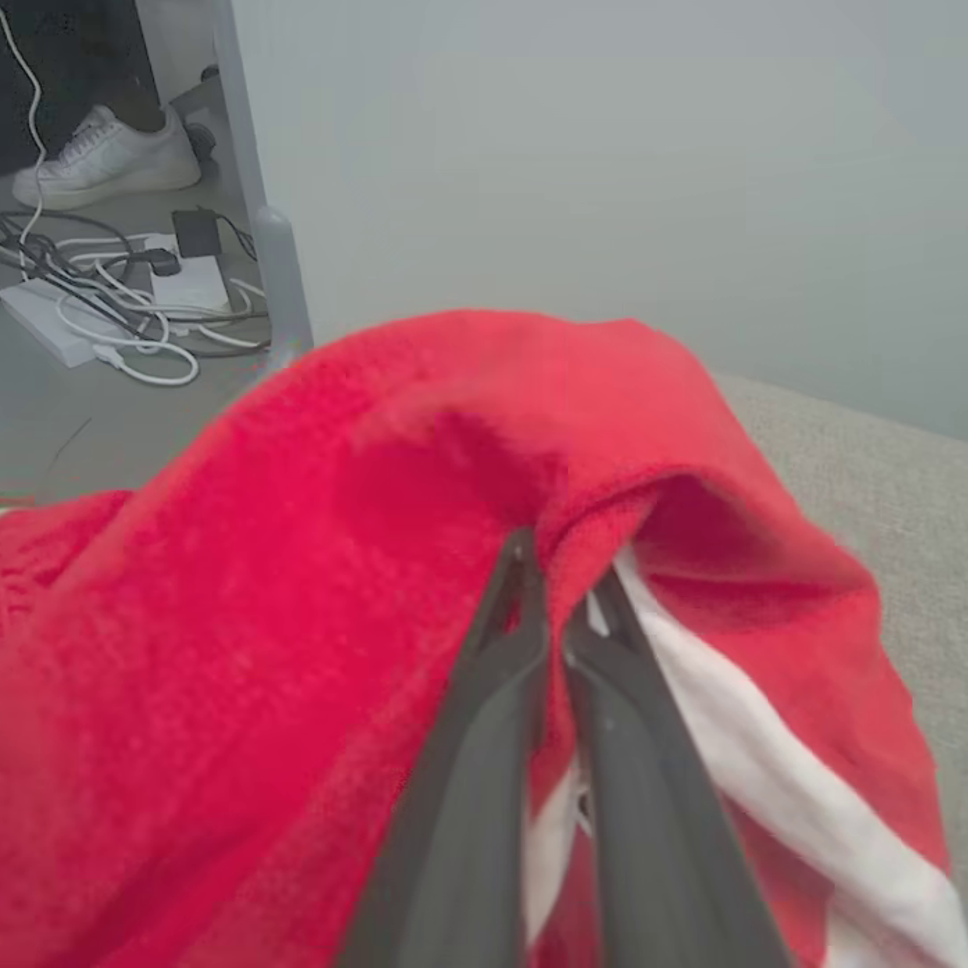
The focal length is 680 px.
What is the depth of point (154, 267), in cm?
98.6
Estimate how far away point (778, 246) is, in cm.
53.9
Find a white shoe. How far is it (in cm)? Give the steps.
Location: (114, 160)
Edge pixels: (93, 109), (109, 197)
Size in the image = sqrt((109 - 93)^2 + (197 - 109)^2) = 89 px
True size: about 14.7 cm
Distance = focal length * true size / size in the image = 680 * 14.7 / 89 = 112.3 cm
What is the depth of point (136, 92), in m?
1.189
